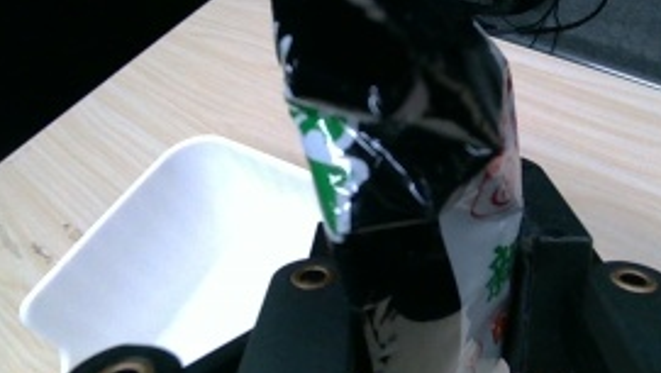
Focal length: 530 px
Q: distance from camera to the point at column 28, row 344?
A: Roughly 36.3 centimetres from the viewpoint.
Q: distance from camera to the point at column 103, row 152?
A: Roughly 45.2 centimetres from the viewpoint.
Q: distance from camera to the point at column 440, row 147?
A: Roughly 6.0 centimetres from the viewpoint.
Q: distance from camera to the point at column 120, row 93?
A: Roughly 49.4 centimetres from the viewpoint.
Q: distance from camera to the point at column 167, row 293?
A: Roughly 32.5 centimetres from the viewpoint.
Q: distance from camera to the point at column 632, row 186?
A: Roughly 30.3 centimetres from the viewpoint.
